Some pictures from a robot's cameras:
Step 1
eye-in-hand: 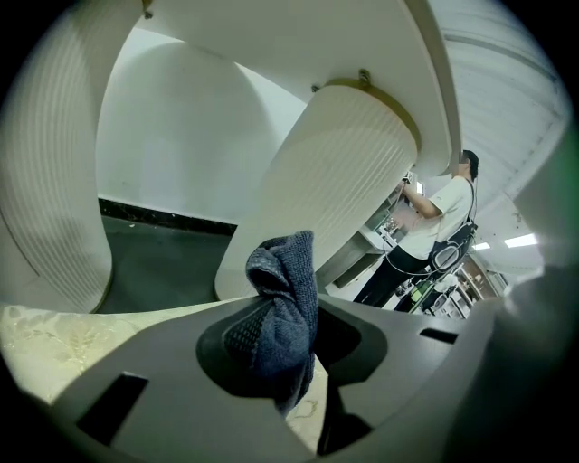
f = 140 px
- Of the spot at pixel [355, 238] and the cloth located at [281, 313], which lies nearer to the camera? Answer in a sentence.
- Between the spot at pixel [355, 238] and the cloth located at [281, 313], the one that comes first in depth is the cloth located at [281, 313].
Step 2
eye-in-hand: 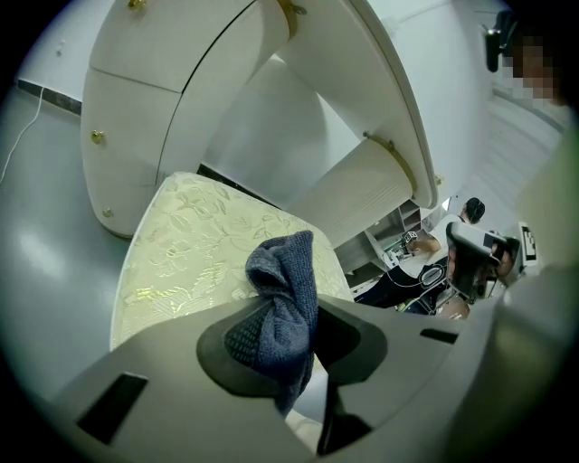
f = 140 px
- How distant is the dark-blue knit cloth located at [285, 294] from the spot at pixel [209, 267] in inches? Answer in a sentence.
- The estimated distance from the dark-blue knit cloth located at [285, 294] to the spot at pixel [209, 267] is 3.1 in.
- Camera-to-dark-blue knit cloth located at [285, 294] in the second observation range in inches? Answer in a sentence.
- From the lens, the dark-blue knit cloth located at [285, 294] in the second observation is about 3.3 in away.
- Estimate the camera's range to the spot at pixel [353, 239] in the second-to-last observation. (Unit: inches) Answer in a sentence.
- The camera's distance to the spot at pixel [353, 239] in the second-to-last observation comes out to 34.6 in.
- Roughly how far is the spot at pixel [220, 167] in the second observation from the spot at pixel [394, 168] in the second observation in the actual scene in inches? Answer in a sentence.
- The direct distance between the spot at pixel [220, 167] in the second observation and the spot at pixel [394, 168] in the second observation works out to 33.1 in.
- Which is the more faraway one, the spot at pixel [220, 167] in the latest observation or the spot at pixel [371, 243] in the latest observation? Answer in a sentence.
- Measured from the camera, the farther of the spot at pixel [220, 167] in the latest observation and the spot at pixel [371, 243] in the latest observation is the spot at pixel [371, 243] in the latest observation.
